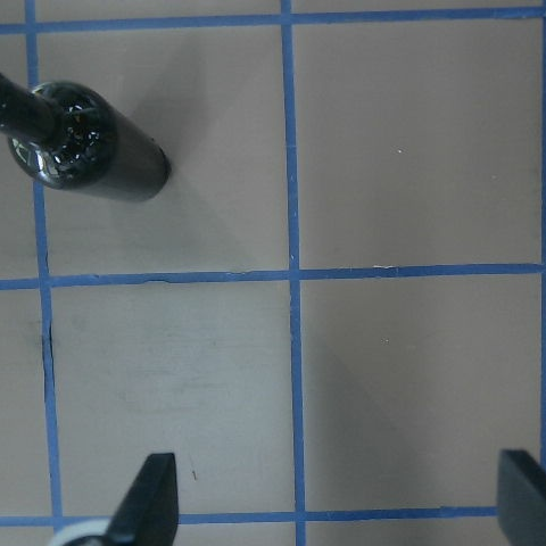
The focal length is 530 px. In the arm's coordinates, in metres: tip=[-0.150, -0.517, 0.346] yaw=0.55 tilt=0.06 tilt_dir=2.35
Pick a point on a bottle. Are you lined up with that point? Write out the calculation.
Bottle: pixel (68, 139)
Where the gripper would land: (311, 317)
Gap right in the image ≈ -0.152 m
Gap up in the image ≈ 0.134 m
Image right, in the arm's axes = (cos(yaw), sin(yaw)) = (cos(0.55), sin(0.55)) = (0.853, 0.523)
Image up, in the arm's axes = (-sin(yaw), cos(yaw)) = (-0.523, 0.853)
Move = gap right × image right + gap up × image up = -0.152 × (0.853, 0.523) + 0.134 × (-0.523, 0.853) = (-0.200, 0.035) m
Goal = tip + move = (-0.150, -0.517) + (-0.200, 0.035) = (-0.350, -0.482) m
Distance to move = √((-0.200)² + 0.035²) = 0.203 m
Lined up (within 0.02 m)? 0.203 ≥ 0.02, so no
